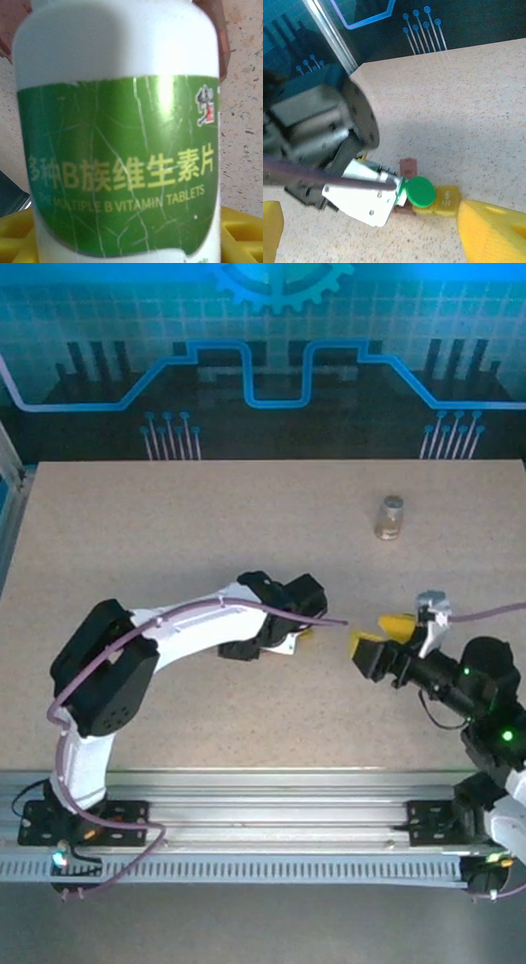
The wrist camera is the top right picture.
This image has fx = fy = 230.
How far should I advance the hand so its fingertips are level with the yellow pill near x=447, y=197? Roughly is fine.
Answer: 16 centimeters
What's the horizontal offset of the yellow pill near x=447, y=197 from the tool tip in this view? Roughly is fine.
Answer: 10 centimeters right
